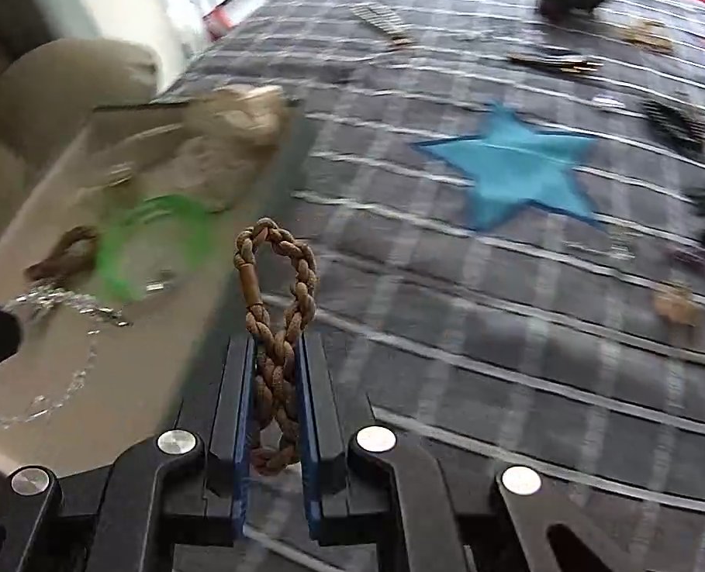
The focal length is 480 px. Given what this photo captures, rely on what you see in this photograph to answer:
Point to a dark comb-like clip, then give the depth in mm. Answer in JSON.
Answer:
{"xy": [672, 124], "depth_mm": 292}

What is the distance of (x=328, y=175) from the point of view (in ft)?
1.030

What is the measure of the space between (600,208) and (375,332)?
16.4 centimetres

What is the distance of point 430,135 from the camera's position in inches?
12.74

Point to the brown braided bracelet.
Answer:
[278, 314]

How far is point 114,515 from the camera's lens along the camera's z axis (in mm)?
60

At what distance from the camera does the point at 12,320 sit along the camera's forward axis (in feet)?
0.461

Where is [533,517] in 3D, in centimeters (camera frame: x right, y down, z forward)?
(3.0, 3.7, 6.7)

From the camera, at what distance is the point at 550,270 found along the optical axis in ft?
0.837

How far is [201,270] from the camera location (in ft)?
0.919

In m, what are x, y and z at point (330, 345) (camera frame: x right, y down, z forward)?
(-0.011, 0.031, 0.249)

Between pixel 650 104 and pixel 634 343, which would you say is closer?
pixel 634 343

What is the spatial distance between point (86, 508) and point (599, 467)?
0.705 feet

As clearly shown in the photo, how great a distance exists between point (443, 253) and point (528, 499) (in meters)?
0.208

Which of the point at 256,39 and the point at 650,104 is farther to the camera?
the point at 256,39

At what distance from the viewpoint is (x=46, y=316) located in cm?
27.2

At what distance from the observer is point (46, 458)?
0.726 feet

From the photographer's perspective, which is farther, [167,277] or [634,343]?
[167,277]

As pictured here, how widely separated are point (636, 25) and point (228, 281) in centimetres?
47.5

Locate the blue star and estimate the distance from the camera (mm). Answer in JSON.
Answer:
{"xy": [513, 167], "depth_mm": 298}
